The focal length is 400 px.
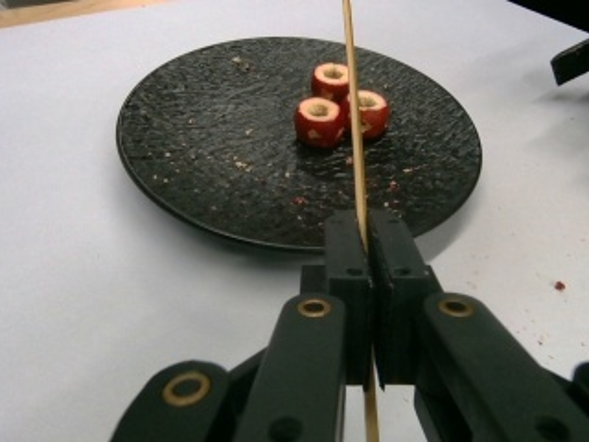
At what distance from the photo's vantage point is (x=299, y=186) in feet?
0.701

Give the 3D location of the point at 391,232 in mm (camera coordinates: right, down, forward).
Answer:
(23, 3, 93)

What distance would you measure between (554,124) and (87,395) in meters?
0.338

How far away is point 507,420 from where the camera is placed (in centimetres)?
4.5

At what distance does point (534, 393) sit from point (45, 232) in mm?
210

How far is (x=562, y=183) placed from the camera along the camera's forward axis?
0.803 ft

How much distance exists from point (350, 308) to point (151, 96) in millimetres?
210

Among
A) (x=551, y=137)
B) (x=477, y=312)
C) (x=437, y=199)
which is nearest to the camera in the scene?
(x=477, y=312)

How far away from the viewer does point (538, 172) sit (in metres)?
0.251

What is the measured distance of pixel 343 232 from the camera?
9.7 centimetres

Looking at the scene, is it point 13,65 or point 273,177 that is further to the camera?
point 13,65

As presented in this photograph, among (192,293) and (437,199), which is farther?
(437,199)

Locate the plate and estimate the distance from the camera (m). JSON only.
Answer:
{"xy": [207, 139], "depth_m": 0.233}

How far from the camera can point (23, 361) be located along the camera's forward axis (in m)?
0.155

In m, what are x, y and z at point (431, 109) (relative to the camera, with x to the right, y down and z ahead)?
(0.091, -0.074, 0.259)

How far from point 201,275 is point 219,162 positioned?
0.219 ft

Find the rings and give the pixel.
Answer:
[321, 124]

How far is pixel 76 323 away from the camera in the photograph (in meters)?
0.167

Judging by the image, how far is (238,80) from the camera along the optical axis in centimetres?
27.7
